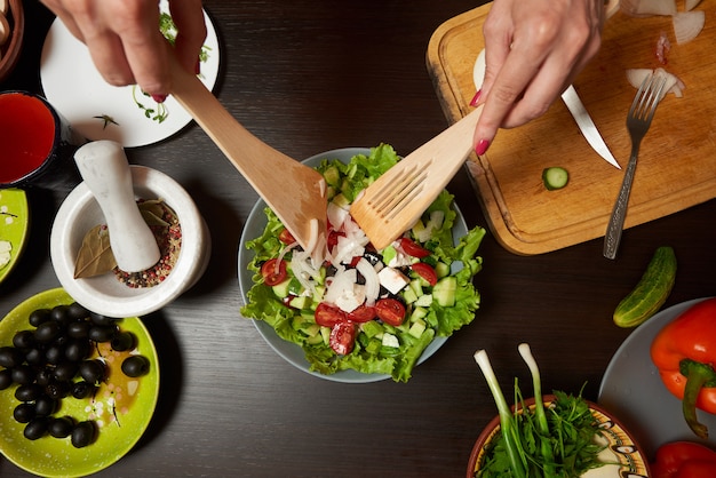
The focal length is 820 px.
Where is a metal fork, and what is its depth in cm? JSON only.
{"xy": [636, 134], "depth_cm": 80.2}
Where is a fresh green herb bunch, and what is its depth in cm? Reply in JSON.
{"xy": [559, 441], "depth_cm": 73.1}
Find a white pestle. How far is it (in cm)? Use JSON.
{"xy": [118, 204], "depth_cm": 72.0}
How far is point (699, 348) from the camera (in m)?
0.734
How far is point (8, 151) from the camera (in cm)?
78.3
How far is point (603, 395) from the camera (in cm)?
76.8
